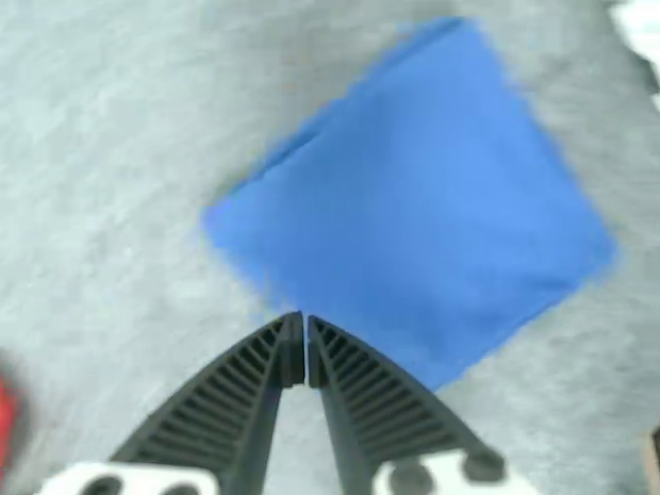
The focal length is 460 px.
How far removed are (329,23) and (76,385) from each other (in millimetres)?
256

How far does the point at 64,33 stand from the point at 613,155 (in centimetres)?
31.6

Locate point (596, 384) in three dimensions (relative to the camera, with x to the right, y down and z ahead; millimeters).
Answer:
(147, 74, 257)

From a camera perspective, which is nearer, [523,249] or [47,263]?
[523,249]

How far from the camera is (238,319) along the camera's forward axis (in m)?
0.27

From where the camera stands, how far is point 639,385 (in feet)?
0.83

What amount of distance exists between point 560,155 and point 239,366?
0.22m

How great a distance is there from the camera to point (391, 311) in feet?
0.85

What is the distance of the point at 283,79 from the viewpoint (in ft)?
0.86

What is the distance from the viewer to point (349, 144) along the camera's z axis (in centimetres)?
25.9

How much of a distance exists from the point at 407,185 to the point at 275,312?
10.4 centimetres

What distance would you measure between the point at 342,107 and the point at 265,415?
19.7cm

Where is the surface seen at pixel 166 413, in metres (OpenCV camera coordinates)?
(-0.032, 0.032, 0.091)

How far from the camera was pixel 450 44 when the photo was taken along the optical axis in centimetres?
23.7

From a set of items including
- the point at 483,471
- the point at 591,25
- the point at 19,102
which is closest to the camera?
the point at 483,471

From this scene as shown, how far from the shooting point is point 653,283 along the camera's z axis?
25.2cm

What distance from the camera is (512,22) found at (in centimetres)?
25.1

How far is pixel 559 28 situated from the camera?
0.820ft

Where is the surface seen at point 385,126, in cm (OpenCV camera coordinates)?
(3.1, -6.7, 25.6)

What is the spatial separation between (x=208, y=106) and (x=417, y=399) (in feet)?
0.73

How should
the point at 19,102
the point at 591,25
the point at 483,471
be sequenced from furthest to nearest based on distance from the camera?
the point at 19,102
the point at 591,25
the point at 483,471

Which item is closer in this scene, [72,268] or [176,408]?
[176,408]

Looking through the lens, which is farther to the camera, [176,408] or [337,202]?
[337,202]
